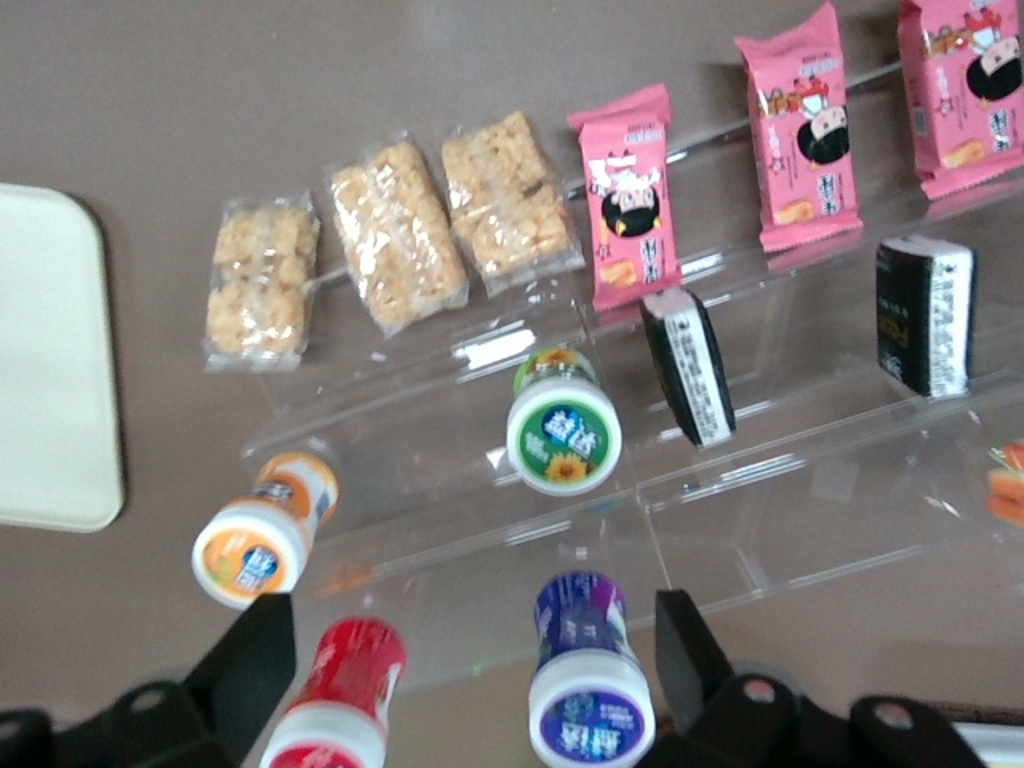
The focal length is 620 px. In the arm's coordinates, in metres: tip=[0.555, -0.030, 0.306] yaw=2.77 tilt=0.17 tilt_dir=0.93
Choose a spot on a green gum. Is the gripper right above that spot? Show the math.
Green gum: at (564, 429)
Spot straight below the gripper: (514, 403)
Offset right in the picture ~ 0.024 m
Offset up in the picture ~ -0.010 m
Picture right, in the arm's axes = (cos(yaw), sin(yaw)) = (cos(2.77), sin(2.77)) = (-0.932, 0.363)
Picture up, in the arm's axes = (-sin(yaw), cos(yaw)) = (-0.363, -0.932)
Move = offset right * picture right + offset up * picture up = 0.024 * (-0.932, 0.363) + (-0.010) * (-0.363, -0.932) = (-0.019, 0.018) m
Goal = tip + move = (0.555, -0.030) + (-0.019, 0.018) = (0.536, -0.012) m
Length of the move = sqrt((-0.019)**2 + 0.018**2) = 0.026 m
Lined up (within 0.02 m)? 0.026 >= 0.02, so no
